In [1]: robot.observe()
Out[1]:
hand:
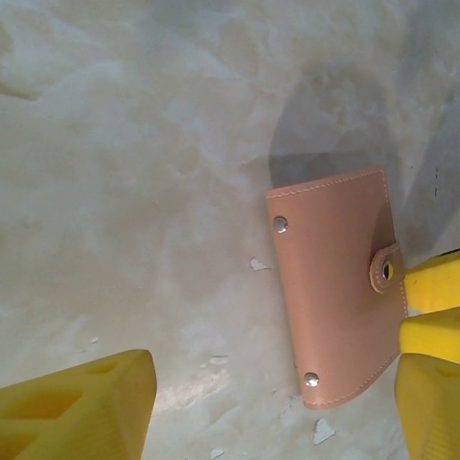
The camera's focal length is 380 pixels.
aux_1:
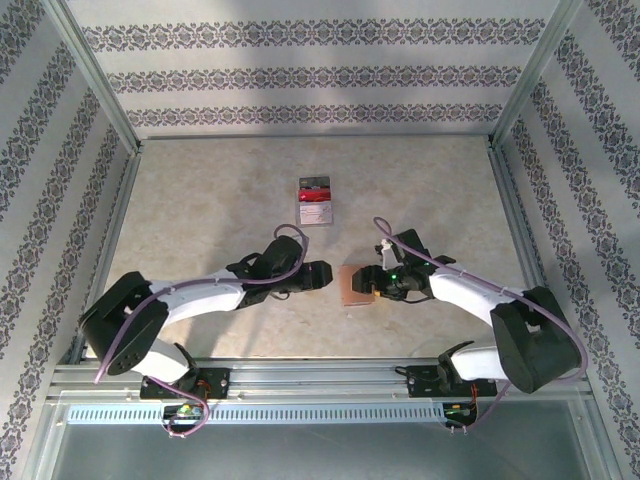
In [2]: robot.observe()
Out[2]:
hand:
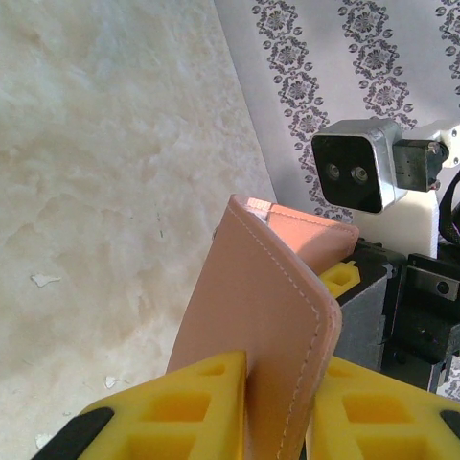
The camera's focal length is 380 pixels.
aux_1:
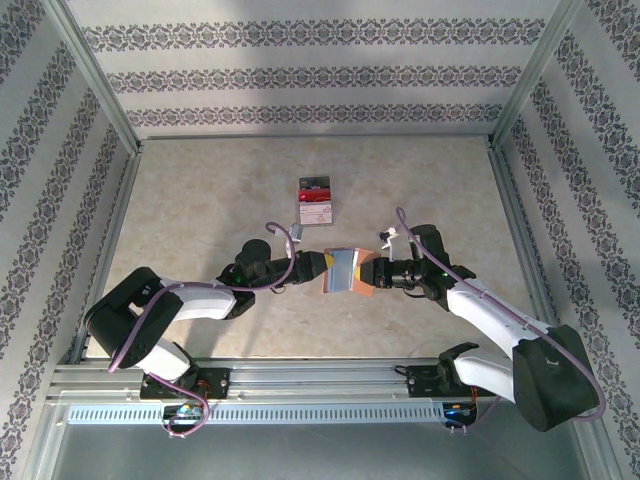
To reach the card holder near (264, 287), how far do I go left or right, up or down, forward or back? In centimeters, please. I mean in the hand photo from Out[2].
0 cm left / 2 cm up / 1 cm forward.
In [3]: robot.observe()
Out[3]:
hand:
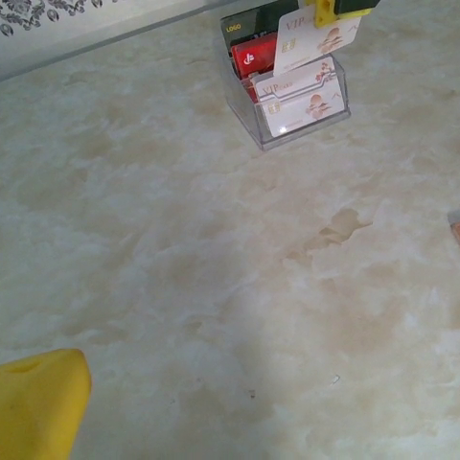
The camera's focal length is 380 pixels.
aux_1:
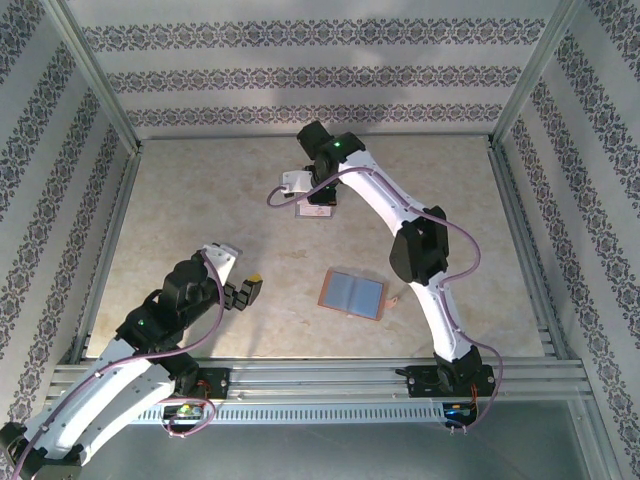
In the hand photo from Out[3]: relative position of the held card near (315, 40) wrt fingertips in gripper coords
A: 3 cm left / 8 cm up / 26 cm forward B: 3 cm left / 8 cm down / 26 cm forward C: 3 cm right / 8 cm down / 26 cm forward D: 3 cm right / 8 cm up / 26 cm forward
D
